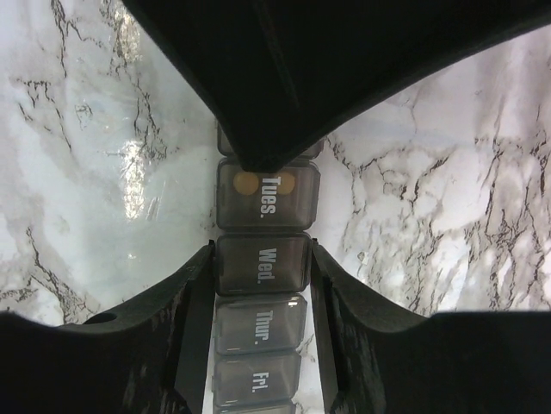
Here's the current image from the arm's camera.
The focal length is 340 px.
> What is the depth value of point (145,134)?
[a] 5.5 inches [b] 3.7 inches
[a] 5.5 inches
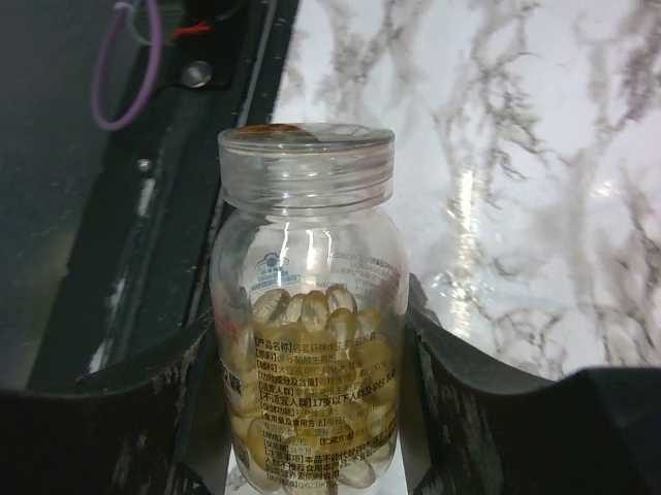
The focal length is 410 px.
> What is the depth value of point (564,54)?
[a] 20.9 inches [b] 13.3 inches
[b] 13.3 inches
